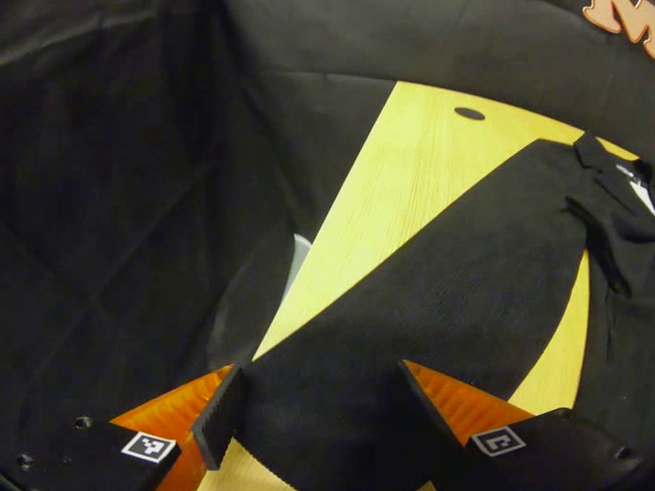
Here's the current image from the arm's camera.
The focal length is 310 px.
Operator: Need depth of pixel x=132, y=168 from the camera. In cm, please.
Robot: about 36.3 centimeters
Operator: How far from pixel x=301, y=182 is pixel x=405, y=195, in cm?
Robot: about 63.9 centimeters
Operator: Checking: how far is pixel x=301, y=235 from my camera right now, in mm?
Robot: about 1077 millimeters
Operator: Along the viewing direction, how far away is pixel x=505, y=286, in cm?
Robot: about 18.4 centimeters
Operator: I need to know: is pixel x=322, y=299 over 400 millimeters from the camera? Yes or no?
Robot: no
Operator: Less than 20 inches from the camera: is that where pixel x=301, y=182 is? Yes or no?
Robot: no
